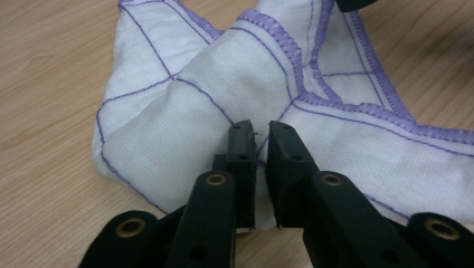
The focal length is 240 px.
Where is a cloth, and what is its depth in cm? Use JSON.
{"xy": [288, 69], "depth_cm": 10.2}
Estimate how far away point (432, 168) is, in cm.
9.6
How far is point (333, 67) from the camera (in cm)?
15.2
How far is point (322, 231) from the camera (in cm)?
6.3
